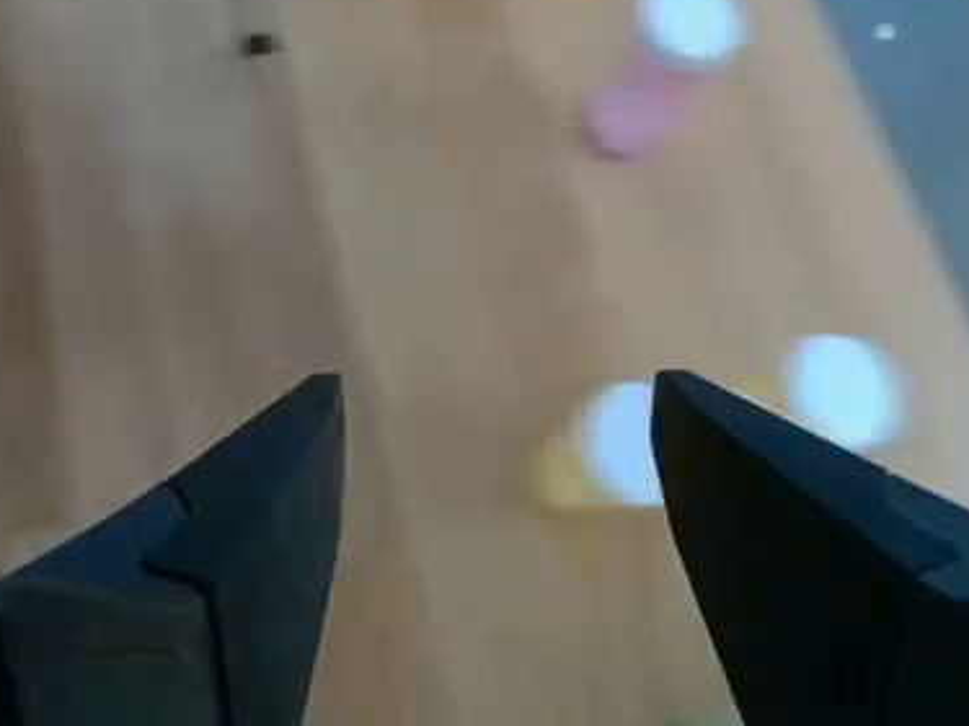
Question: Holding the camera still, in which sideways direction must the pink bottle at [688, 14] be moved to be centred in the image?
a: left
b: right
Answer: a

Question: What's the vertical direction in the image for the gripper to approach the pink bottle?
a: up
b: down
Answer: a

